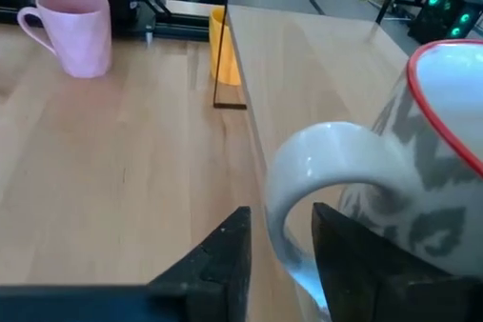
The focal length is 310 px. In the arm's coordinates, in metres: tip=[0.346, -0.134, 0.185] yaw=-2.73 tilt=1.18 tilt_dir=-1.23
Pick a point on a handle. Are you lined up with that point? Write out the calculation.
Handle: pixel (283, 251)
Going straight down, the gripper lands at: (276, 224)
Gap right in the image ≈ 0.000 m
Gap up in the image ≈ -0.012 m
Image right, in the arm's axes = (cos(yaw), sin(yaw)) = (cos(-2.73), sin(-2.73)) = (-0.916, -0.400)
Image up, in the arm's axes = (-sin(yaw), cos(yaw)) = (0.400, -0.916)
Move = gap right × image right + gap up × image up = 0.000 × (-0.916, -0.400) + (-0.012) × (0.400, -0.916) = (-0.005, 0.011) m
Target = tip + move = (0.346, -0.134) + (-0.005, 0.011) = (0.341, -0.123) m
Length of the move = √((-0.005)² + 0.011²) = 0.012 m
Lined up (within 0.02 m)? 0.012 < 0.02, so yes
